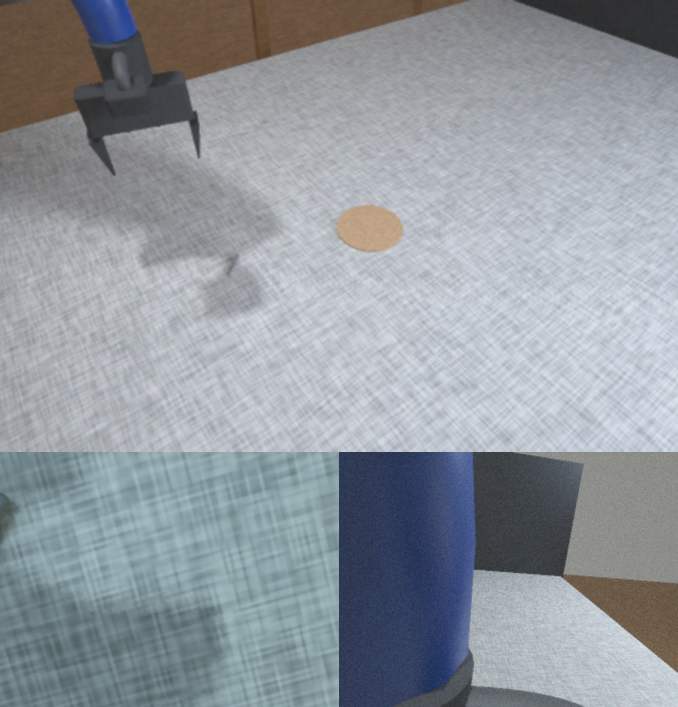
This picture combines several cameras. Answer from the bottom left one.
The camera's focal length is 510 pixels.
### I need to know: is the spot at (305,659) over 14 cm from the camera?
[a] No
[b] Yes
b

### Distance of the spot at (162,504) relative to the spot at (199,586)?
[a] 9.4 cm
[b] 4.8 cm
b

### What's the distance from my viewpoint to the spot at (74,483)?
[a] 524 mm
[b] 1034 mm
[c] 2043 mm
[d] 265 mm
d

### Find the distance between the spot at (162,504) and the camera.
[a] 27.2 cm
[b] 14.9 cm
a

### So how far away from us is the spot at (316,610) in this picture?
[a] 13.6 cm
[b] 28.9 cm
b

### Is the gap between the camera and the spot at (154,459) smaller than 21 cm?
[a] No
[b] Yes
a

